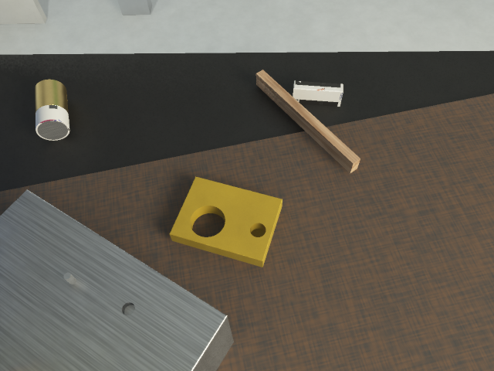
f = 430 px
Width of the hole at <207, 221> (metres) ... 0.03
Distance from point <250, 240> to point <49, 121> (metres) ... 0.25
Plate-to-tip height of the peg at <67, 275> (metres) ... 0.01
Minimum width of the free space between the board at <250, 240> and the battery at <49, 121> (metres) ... 0.15
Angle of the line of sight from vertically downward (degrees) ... 32
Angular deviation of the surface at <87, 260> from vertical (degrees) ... 90
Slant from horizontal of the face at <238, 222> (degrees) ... 0
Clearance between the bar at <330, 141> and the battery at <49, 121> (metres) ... 0.21
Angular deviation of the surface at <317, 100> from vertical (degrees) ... 0
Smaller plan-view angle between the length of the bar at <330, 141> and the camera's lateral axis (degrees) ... 54
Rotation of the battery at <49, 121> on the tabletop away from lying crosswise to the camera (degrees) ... 74
